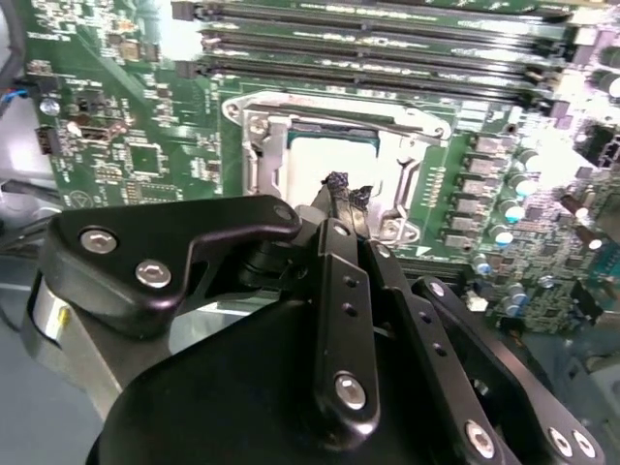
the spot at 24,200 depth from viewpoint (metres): 0.229
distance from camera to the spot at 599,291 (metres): 0.206
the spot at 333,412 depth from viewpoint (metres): 0.058
